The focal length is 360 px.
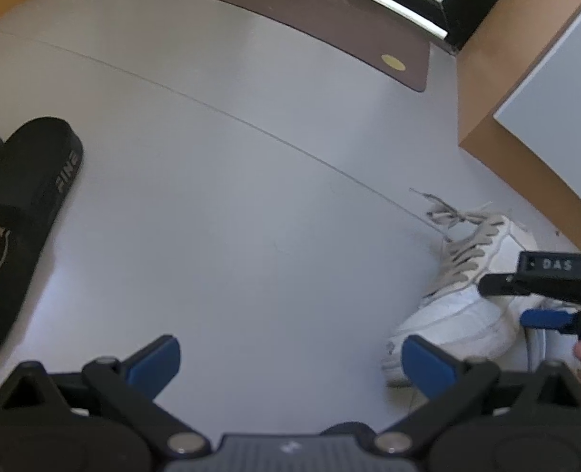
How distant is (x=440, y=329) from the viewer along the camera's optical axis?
255mm

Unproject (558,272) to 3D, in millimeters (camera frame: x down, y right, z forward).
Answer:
(21, 173, 178)

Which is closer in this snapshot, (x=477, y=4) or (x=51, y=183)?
(x=51, y=183)

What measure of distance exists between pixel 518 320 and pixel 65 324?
1.320 feet

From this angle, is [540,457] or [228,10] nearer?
[540,457]

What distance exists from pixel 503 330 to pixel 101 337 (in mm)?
334

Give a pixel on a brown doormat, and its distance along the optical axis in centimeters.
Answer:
[318, 9], 68.3 centimeters

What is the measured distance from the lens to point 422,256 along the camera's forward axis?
0.397 meters

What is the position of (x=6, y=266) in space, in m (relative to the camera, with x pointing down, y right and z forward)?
(0.021, -0.226, 0.211)

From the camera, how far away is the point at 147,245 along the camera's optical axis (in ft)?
0.982

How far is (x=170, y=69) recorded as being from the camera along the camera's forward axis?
43.4 cm

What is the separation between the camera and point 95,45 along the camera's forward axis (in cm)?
42.3

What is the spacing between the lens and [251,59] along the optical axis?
0.498m

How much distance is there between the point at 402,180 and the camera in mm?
454

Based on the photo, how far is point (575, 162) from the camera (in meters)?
0.447

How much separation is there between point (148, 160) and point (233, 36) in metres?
0.317

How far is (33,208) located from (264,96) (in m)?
0.327

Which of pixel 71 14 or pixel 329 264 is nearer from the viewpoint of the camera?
pixel 329 264
